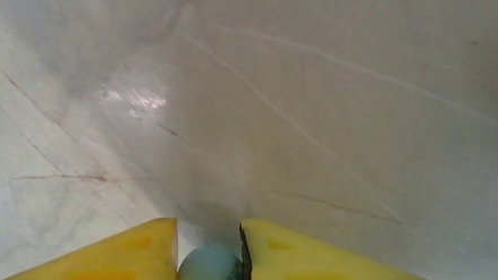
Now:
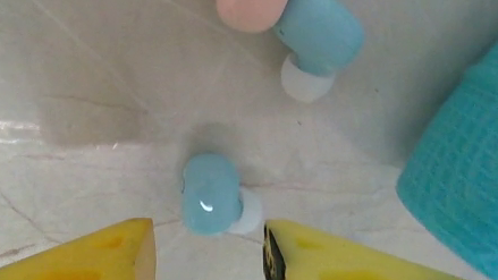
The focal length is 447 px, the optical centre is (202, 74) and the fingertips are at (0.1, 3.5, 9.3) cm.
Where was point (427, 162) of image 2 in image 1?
out of view
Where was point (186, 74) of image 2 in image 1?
[459, 184]
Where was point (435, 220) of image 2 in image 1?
out of view
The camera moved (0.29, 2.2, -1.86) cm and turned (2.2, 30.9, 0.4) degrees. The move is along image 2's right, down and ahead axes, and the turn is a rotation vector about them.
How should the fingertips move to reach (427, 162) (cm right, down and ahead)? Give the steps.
In image 1: out of view, so can't triangulate
Estimated depth ≈ 11.0 cm
Right of the camera = (x − centre x) × depth ÷ focal length = (427 − 202) × 11.0 ÷ 447 = 5.5 cm
Down from the camera = (y − centre y) × depth ÷ focal length = (162 − 74) × 11.0 ÷ 447 = 2.2 cm
From the fingertips = (right, down, depth) − fingertips = (5.5, 2.2, 11.0) − (0.1, 3.5, 9.3) = (5.4, -1.3, 1.7) cm
Would the fingertips close on that exact spot? no
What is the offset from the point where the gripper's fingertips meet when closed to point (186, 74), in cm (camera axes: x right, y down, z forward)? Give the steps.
In image 1: (459, 184)
Lens distortion: small
Corrected for the turn = (459, 184) rotated by (-2.2, -30.9, -0.4) degrees = (196, 186)
Disparity in y = 186 − 74 = 112 px
Pixels from centre = 186 − 74 = 112 px
Depth = (focal length × move down − pixels from centre × move ahead) ÷ disparity = (447 × 2.2 − 112 × (-1.86)) ÷ 112 = (983.4 − (-208.32)) ÷ 112 = 1191.72 ÷ 112 = 10.6 cm
Right of the camera = (x − centre x) × depth ÷ focal length = (186 − 202) × 10.6 ÷ 447 = -0.4 cm
Down from the camera = (y − centre y) × depth ÷ focal length = (74 − 74) × 10.6 ÷ 447 = 0.0 cm
From the fingertips = (right, down, depth) − fingertips = (-0.4, 0.0, 10.6) − (0.1, 3.5, 9.3) = (-0.5, -3.5, 1.3) cm
Would the fingertips close on that exact spot? no
